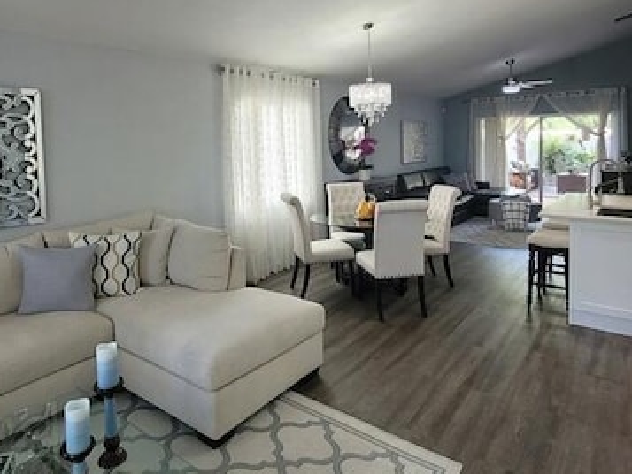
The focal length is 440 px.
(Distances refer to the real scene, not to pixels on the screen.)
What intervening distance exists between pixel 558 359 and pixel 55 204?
376 cm

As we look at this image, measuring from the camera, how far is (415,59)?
5.58m

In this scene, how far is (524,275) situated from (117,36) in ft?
15.6

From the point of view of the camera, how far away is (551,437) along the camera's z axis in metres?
2.49

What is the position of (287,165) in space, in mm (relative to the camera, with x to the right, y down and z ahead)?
(-356, -894, 5170)

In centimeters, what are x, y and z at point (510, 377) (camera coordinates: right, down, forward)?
(122, 85, 304)

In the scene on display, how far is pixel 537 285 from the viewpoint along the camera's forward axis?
14.6 ft

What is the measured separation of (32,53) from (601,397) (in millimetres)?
4324

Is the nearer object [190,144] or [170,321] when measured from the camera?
[170,321]

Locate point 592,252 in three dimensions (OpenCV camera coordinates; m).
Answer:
(2.11, 0.07, 3.56)

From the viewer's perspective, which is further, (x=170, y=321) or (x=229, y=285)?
(x=229, y=285)

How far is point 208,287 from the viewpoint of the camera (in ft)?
10.2

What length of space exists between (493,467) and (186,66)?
150 inches

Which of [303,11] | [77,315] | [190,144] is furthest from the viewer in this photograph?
[190,144]

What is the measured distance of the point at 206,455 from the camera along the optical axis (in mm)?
2366

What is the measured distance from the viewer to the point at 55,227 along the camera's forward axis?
3.27 m

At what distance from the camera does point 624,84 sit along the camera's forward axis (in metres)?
7.32

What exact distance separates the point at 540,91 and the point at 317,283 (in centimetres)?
611

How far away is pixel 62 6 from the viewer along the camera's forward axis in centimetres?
258

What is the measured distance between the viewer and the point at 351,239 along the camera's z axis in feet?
16.3

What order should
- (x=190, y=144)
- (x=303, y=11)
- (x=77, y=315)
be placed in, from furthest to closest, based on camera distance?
(x=190, y=144) → (x=303, y=11) → (x=77, y=315)

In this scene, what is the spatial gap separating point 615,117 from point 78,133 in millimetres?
8196

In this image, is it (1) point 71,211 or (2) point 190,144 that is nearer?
(1) point 71,211
